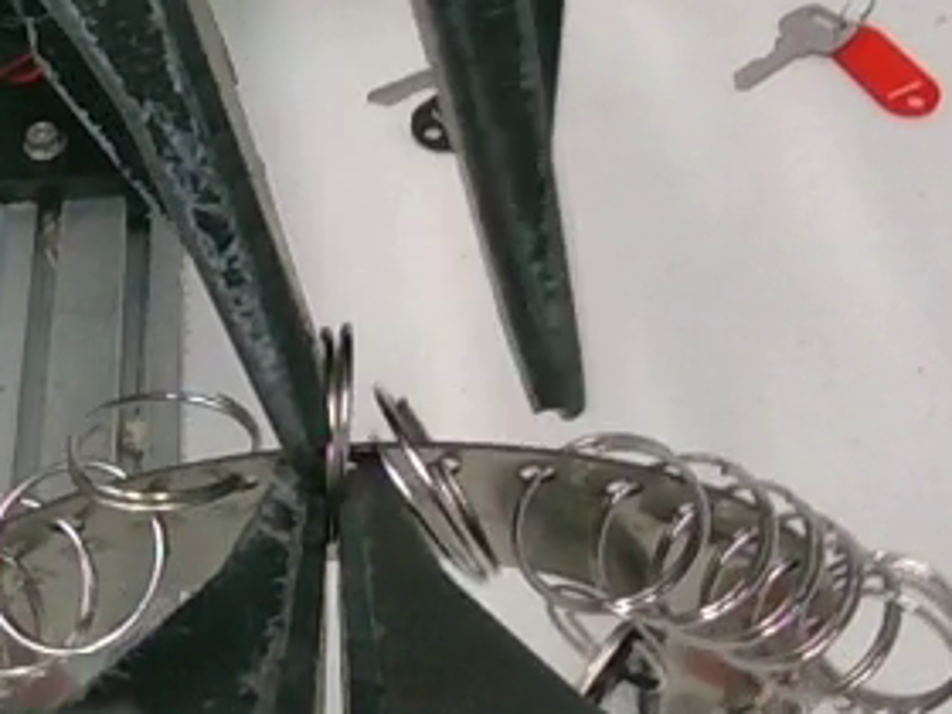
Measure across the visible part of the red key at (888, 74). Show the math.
True span ≈ 3.9 cm
Edge pixels: (850, 36), (927, 113)
Apparent span = √((927 − 850)² + (113 − 36)²) = 109 px
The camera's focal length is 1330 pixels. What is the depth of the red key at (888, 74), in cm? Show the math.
Distance from the camera = focal length × true span ÷ apparent span = 1330 × 3.9 ÷ 109 = 47.6 cm
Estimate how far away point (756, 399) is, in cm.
38.0
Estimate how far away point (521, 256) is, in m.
0.123
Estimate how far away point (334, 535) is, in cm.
12.6
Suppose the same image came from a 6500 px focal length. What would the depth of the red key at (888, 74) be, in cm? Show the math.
Distance from the camera = focal length × true span ÷ apparent span = 6500 × 3.9 ÷ 109 = 232.6 cm
